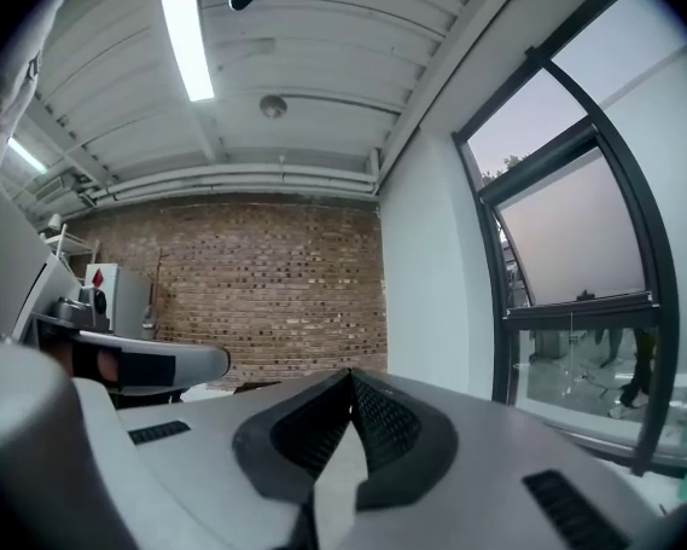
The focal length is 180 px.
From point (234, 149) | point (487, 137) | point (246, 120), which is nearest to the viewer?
point (487, 137)

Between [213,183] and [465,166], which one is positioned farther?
[213,183]

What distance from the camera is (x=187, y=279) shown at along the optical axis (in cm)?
153.7

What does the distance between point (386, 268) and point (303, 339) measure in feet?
3.645

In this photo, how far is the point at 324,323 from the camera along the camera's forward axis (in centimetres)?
174.5

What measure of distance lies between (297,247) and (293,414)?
1.874 m

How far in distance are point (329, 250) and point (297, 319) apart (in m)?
0.768

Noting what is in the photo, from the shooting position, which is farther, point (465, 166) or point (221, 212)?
point (221, 212)

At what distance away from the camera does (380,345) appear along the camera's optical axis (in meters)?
1.819

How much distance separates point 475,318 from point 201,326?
2.205m

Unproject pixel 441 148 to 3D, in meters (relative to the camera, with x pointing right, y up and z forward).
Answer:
(0.724, 0.962, 1.109)

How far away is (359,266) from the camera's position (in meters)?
1.950

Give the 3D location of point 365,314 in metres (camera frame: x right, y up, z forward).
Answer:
(0.223, -0.413, 1.852)

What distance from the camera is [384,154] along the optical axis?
168.4 centimetres

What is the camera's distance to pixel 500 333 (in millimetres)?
846

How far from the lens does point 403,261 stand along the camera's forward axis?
5.154ft

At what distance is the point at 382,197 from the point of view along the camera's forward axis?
209.6cm

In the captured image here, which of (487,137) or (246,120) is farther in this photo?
(246,120)

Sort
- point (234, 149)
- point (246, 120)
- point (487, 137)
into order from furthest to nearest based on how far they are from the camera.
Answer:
point (234, 149)
point (246, 120)
point (487, 137)

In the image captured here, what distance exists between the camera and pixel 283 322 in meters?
1.662

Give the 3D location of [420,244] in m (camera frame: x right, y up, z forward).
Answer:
(0.591, 0.234, 1.321)

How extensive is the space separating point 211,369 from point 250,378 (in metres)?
1.820

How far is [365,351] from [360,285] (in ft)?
2.221
